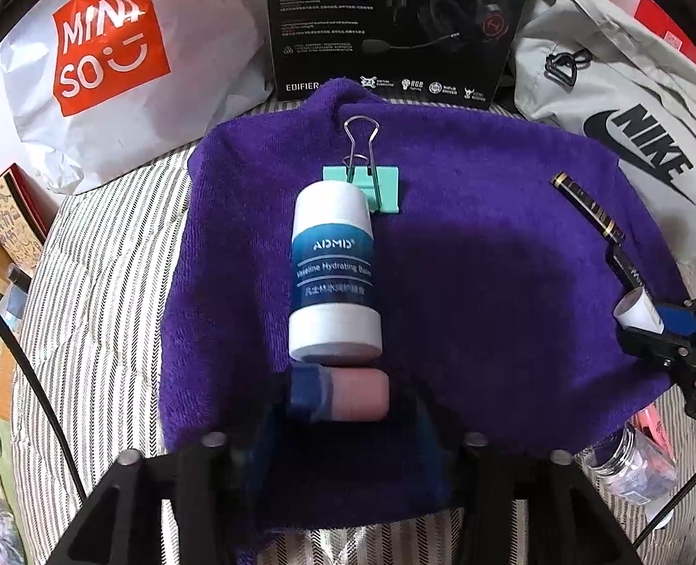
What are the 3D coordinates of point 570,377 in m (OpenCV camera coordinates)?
(0.122, 0.049, 0.125)

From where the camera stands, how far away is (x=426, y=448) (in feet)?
0.262

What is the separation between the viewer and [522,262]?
0.517 ft

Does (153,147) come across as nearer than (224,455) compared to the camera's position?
No

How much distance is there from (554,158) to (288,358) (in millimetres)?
256

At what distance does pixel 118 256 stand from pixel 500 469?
0.759ft

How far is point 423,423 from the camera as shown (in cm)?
8.7

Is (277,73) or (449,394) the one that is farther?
(277,73)

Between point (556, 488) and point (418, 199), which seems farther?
point (418, 199)

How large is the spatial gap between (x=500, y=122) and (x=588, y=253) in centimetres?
11.4

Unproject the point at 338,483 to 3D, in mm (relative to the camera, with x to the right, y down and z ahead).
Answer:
(-3, 79, 100)

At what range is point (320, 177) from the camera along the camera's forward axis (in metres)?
0.177

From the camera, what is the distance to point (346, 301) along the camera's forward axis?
0.105 m

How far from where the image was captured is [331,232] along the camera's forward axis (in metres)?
0.119

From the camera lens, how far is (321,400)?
0.294 ft

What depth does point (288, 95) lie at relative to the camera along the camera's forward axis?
0.762 feet

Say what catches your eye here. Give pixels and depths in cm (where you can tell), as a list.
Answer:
- Miniso bag (103,47)
- mint binder clip (363,185)
- purple towel (496,283): 15.0 cm
- clear jar (629,469)
- black headset box (398,28)

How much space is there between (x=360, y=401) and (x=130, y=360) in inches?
5.09
